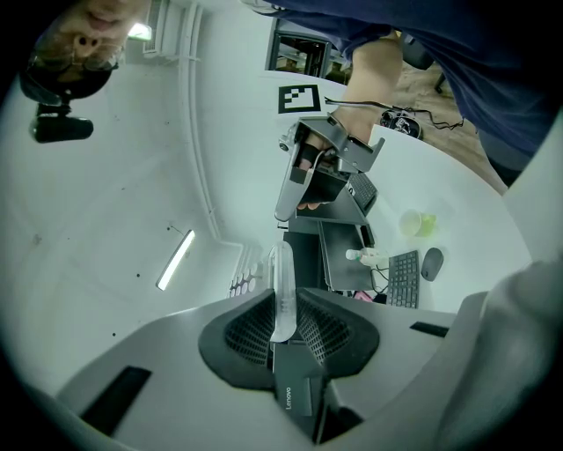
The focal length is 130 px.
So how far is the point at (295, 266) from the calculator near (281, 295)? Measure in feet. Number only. 2.2
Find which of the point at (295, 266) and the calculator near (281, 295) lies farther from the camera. point at (295, 266)
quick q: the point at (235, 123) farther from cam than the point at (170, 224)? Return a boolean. False
